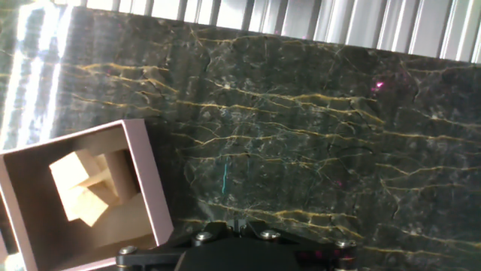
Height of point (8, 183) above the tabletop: 2 in.
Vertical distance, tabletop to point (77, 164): 3 in.
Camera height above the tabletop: 17 in.
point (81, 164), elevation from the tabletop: 3 in.
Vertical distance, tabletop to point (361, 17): 0 in.
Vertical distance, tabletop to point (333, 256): 11 in.
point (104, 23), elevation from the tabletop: 0 in.
